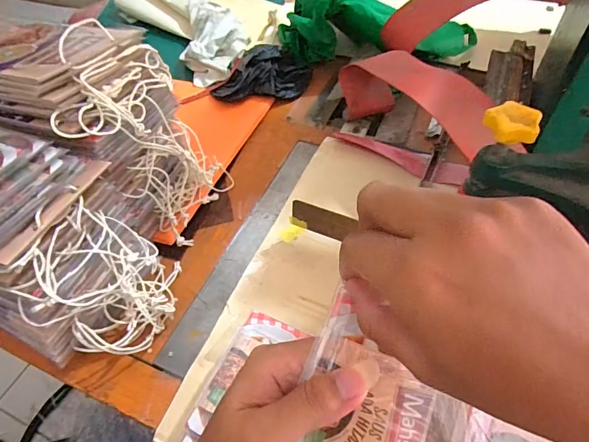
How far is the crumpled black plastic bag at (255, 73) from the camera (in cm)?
70.8
